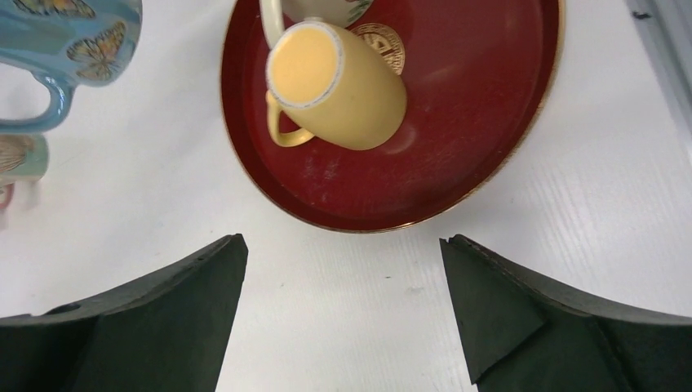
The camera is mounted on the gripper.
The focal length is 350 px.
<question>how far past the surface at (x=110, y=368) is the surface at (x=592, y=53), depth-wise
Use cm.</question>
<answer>18.2 centimeters</answer>
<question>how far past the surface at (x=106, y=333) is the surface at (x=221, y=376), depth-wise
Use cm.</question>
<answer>32.1 centimeters</answer>
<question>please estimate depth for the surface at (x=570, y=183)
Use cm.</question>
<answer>25.2 centimeters</answer>
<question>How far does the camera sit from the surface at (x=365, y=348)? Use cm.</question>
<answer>31.4 centimeters</answer>
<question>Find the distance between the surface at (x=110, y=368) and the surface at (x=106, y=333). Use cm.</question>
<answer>0.7 centimeters</answer>
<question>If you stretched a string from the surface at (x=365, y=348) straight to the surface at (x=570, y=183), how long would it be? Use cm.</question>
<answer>21.3 centimeters</answer>
